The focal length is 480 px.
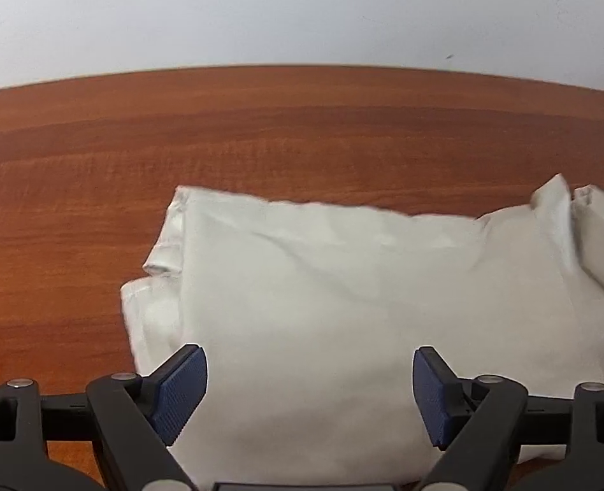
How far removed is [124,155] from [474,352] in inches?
12.29

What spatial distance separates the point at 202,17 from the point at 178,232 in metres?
0.290

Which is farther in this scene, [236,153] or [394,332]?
[236,153]

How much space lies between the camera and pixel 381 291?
0.301 metres

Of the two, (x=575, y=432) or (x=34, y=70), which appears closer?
(x=575, y=432)

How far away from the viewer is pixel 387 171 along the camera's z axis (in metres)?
0.411

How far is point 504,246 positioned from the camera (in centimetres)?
33.2

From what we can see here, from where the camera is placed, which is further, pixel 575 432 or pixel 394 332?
pixel 394 332

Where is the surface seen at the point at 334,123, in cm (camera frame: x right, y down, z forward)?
(3.1, -11.9, 45.4)

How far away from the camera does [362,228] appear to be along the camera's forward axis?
0.342m

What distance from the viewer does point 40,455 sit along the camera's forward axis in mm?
64

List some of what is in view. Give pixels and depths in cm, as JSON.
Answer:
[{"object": "reddish-brown wooden table", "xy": [320, 130], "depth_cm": 44.4}]

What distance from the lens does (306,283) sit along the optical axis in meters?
0.298

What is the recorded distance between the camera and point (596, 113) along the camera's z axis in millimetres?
597

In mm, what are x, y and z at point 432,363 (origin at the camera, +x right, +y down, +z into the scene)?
(35, 32, 121)

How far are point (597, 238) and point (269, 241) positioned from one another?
0.253 meters

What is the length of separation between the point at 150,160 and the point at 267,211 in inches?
4.89

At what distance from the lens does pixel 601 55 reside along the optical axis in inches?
23.91
